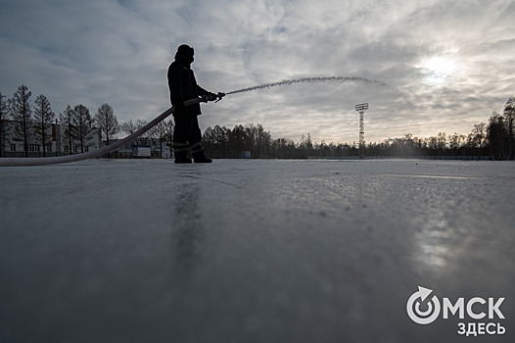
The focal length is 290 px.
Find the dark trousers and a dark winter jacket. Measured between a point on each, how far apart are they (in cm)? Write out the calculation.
Dark trousers: at (186, 134), depth ≈ 448.8 cm
Dark winter jacket: at (184, 85), depth ≈ 455.3 cm
Gap across the image ≈ 78.1 cm
Depth gap = 455.3 - 448.8 = 6.5 cm
Straight-line distance = √(gap across the image² + depth gap²) = √(78.1² + 6.5²) = 78.4 cm
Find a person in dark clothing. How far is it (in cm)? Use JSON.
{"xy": [188, 113], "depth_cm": 445.9}
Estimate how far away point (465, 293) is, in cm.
111.7
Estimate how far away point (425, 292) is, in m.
1.124
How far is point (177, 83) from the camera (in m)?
4.308
